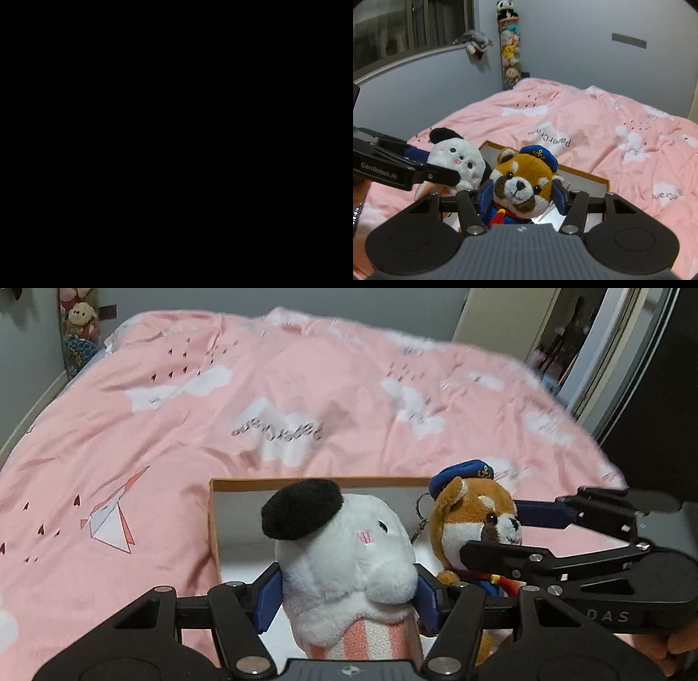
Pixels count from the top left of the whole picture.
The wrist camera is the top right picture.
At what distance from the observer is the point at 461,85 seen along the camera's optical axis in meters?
1.61

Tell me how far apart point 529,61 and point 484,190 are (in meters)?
2.28

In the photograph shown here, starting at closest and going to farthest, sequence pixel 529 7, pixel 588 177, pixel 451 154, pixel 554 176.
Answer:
pixel 554 176 < pixel 451 154 < pixel 588 177 < pixel 529 7

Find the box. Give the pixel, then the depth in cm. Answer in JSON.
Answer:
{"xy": [588, 175], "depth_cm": 33.3}

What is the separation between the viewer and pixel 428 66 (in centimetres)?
120.2

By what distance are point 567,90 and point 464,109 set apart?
0.61m

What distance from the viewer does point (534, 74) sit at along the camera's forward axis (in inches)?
83.69

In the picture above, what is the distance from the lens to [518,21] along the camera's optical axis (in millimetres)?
1671

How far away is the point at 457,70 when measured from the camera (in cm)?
150.1

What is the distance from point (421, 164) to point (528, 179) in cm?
10.5

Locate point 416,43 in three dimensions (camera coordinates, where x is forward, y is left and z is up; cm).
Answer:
(105.0, 100.7, 96.3)

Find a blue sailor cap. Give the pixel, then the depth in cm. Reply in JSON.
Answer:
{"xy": [540, 154], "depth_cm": 15.4}

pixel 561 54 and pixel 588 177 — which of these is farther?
pixel 561 54

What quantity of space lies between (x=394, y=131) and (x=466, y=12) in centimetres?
153.9

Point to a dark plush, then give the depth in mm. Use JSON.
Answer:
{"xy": [476, 43], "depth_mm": 1483}

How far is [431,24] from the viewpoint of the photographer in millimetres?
1086

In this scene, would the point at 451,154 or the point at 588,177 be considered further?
the point at 588,177

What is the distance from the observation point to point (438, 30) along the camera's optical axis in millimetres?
1186

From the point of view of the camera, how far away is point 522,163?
0.15 metres

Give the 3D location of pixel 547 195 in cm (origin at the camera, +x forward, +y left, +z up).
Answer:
(13.1, -2.1, -4.2)

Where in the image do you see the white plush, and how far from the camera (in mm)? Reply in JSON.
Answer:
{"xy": [456, 159], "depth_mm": 195}
